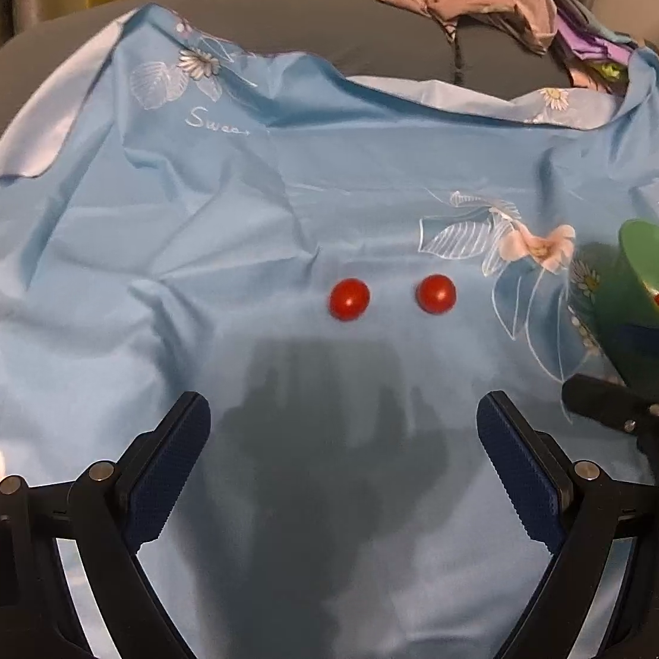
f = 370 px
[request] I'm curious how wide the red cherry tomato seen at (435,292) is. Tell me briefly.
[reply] Looks like 2.9 centimeters.
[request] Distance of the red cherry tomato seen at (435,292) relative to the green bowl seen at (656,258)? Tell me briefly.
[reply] The distance is about 27.9 centimeters.
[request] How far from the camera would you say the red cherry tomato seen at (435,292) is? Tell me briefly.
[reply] 25.1 centimeters, roughly.
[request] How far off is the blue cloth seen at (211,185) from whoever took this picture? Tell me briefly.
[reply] Around 30.9 centimeters.
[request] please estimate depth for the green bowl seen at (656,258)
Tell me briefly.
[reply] 28.9 centimeters from the camera.
